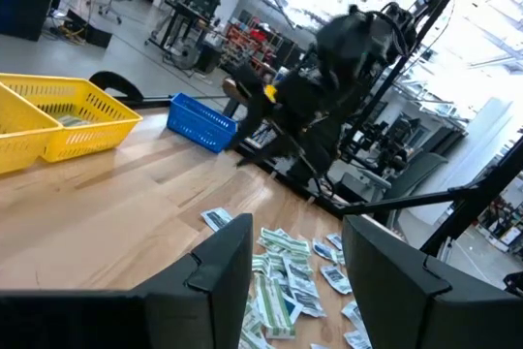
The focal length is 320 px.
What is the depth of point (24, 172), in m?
0.327
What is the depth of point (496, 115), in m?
3.453
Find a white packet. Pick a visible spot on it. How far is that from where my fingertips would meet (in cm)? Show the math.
Where the fingertips would meet: pixel (298, 232), depth ≈ 11.0 cm
White packet: pixel (337, 279), depth ≈ 49.6 cm
Forward = object depth − fingertip depth = 49.6 − 11.0 = 38.6 cm
Right of the fingertips ≈ 9.8 cm
Down from the fingertips ≈ 14.2 cm
Distance = √(forward² + right² + down²) = √(38.6² + 9.8² + 14.2²) = 42.3 cm
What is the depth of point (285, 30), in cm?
395.2
